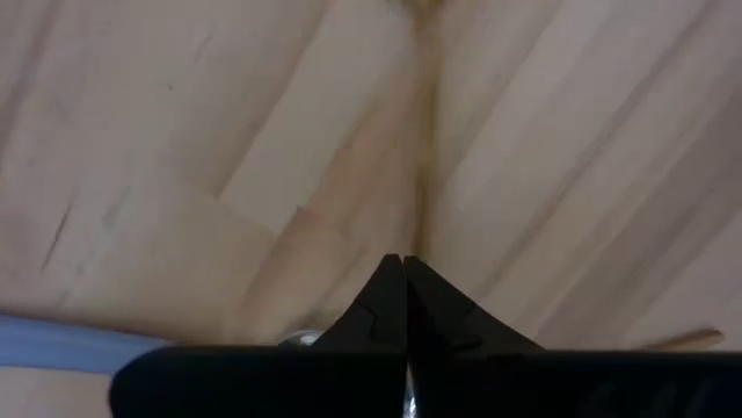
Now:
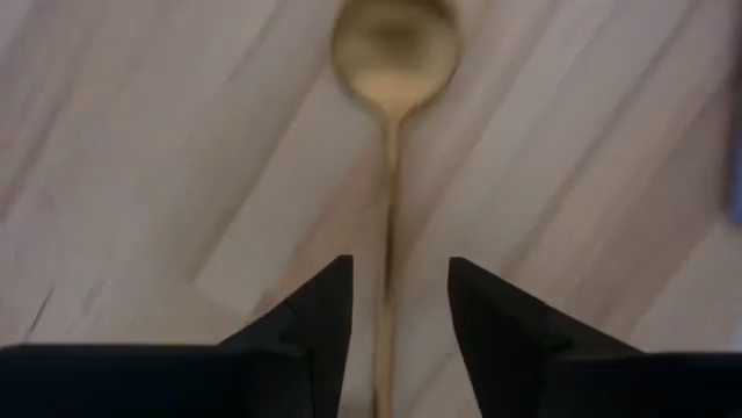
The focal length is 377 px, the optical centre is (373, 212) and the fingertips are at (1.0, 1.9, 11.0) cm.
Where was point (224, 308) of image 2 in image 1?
[249, 222]
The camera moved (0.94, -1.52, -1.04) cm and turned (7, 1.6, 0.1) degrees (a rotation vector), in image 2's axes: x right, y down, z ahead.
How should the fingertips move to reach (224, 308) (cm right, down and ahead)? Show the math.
In image 1: (249, 222)
Lens distortion: small
With the camera's turn undone = (249, 222) rotated by (-7, -1.6, -0.1) degrees = (236, 269)
Disparity in y = 269 - 308 = -39 px
Pixels from centre = 269 - 212 = 57 px
Depth = (focal length * move down - pixels from centre * move ahead) / disparity = (377 * (-1.52) - 57 * (-1.04)) / (-39) = (-573.04 - (-59.28)) / (-39) = -513.76 / (-39) = 13.2 cm
Right of the camera = (x - centre x) * depth / focal length = (224 - 373) * 13.2 / 377 = -5.2 cm
Down from the camera = (y - centre y) * depth / focal length = (308 - 212) * 13.2 / 377 = 3.4 cm
From the fingertips = (right, down, depth) - fingertips = (-5.2, 3.4, 13.2) - (1.0, 1.9, 11.0) = (-6.2, 1.5, 2.2) cm
Is that point where the fingertips would close? no
